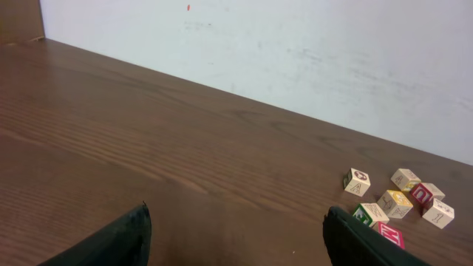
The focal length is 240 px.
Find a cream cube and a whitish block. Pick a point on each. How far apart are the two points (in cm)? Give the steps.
Cream cube: at (404, 178), depth ≈ 43.5 cm
Whitish block: at (439, 213), depth ≈ 37.2 cm
Gap in the image plane ≈ 4.4 cm
Depth gap = 43.5 - 37.2 = 6.3 cm
Straight-line distance = √(gap in the image plane² + depth gap²) = √(4.4² + 6.3²) = 7.7 cm
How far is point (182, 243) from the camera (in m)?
0.253
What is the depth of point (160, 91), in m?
0.524
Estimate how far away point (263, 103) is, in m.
0.610
